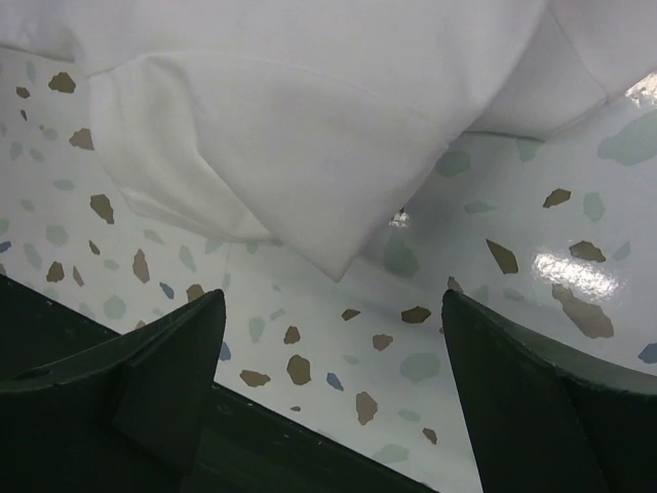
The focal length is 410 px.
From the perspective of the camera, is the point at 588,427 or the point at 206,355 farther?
the point at 206,355

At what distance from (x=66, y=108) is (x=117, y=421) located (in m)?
0.21

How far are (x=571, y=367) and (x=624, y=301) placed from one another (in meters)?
0.11

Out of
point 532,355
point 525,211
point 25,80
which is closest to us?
point 532,355

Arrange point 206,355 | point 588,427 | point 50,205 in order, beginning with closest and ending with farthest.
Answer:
point 588,427, point 206,355, point 50,205

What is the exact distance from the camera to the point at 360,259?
7.52 inches

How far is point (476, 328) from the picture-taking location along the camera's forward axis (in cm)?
11.4

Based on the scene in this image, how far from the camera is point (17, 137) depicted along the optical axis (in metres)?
0.24

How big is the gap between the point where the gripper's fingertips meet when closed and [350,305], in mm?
51

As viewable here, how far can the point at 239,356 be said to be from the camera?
232mm

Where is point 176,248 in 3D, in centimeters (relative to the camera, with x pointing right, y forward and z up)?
(-8.9, 22.4, 0.3)

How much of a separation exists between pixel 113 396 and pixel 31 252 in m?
0.25

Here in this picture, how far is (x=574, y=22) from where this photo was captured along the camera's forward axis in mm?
139

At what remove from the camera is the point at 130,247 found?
235mm

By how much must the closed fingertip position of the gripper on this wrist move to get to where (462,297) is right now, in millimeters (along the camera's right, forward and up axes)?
(43, -14, 3)

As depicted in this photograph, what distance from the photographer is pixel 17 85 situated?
228 mm

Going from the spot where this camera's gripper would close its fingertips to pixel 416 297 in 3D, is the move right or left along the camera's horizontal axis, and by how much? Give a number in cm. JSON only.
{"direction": "right", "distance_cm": 3.8}

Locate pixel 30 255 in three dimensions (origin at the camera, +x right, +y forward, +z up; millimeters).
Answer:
(-204, 266, -2)

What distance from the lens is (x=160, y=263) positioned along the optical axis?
231mm

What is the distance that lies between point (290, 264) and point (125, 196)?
89 mm

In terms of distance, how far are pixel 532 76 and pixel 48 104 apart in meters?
0.25

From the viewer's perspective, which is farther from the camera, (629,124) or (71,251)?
(71,251)

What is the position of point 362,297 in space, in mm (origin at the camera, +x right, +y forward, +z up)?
(13, 196, -21)

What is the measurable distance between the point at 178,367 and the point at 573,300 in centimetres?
15.2

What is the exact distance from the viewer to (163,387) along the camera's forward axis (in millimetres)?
97

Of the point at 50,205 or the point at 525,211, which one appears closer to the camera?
the point at 525,211

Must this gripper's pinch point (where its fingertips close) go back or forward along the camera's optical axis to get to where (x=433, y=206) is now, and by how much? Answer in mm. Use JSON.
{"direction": "forward", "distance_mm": 23}
